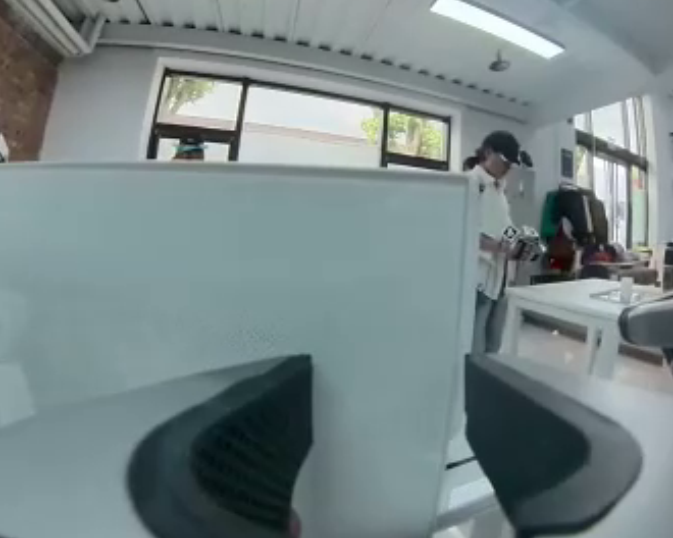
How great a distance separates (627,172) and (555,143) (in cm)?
234.7

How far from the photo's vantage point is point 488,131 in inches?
133.66

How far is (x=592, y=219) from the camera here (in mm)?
3397

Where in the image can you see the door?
[227,304]

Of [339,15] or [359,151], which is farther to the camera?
[359,151]

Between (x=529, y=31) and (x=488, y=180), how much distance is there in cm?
131.7

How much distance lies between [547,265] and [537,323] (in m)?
1.129

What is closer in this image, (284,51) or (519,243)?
(519,243)

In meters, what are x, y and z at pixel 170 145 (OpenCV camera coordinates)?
(-1.732, -1.184, 2.857)

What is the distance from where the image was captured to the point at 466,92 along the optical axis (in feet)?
10.310

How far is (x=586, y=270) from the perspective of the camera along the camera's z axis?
3012mm

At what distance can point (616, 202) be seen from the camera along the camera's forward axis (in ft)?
14.018

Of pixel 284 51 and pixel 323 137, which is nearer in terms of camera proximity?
pixel 284 51

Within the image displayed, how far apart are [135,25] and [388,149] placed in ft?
10.052

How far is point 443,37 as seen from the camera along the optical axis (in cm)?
224.2

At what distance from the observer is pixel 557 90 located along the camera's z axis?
2.749 m

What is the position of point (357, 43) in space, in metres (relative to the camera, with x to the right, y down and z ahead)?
(0.147, -2.226, 2.551)

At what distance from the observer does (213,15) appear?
7.245ft
